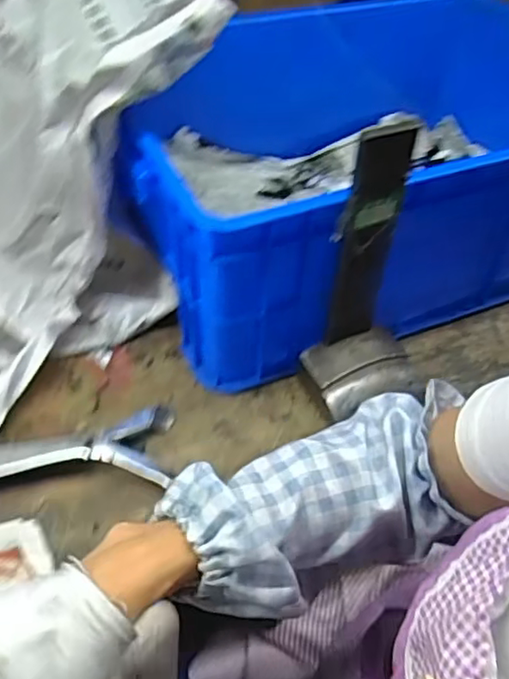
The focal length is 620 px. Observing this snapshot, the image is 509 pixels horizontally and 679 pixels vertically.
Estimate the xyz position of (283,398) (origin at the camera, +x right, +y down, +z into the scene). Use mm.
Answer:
(29, 61, 607)

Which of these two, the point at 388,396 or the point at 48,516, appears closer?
the point at 388,396

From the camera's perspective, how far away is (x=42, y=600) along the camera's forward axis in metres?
0.311

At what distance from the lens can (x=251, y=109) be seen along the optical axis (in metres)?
0.807

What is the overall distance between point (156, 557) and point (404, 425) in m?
0.181

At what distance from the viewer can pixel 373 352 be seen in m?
0.594

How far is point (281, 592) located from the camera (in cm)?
35.1

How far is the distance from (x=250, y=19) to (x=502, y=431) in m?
0.574

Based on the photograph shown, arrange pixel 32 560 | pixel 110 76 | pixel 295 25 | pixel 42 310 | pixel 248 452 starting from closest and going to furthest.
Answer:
pixel 32 560
pixel 110 76
pixel 248 452
pixel 42 310
pixel 295 25

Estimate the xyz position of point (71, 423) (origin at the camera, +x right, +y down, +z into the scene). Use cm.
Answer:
(-16.8, 8.0, 57.5)

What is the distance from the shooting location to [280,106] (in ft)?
2.699

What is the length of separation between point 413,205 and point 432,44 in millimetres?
419

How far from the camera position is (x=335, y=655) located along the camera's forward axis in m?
0.556

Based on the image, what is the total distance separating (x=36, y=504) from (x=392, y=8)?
0.706m

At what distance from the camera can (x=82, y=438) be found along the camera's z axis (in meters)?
0.542

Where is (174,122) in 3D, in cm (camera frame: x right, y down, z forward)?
(-9.2, -25.1, 75.6)

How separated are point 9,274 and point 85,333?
3.91 inches

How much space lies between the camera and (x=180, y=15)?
1.593ft

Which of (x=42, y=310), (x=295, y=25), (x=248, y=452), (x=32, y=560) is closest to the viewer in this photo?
(x=32, y=560)

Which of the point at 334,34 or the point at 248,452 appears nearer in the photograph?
the point at 248,452

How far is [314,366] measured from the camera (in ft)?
1.927

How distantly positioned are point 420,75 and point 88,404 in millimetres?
630

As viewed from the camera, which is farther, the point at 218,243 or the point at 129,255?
the point at 129,255
